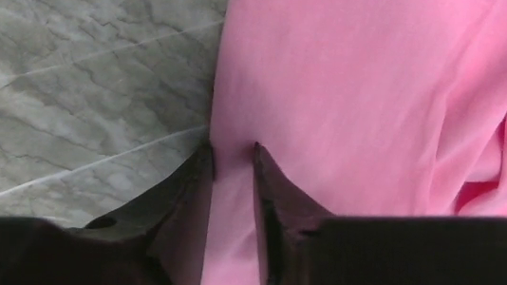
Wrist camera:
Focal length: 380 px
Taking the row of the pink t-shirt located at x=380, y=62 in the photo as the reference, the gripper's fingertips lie below it.
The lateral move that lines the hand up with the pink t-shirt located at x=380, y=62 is 5.7 cm to the right.
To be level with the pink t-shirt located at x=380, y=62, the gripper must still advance 2.5 cm.
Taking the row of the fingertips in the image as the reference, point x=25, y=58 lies above it.
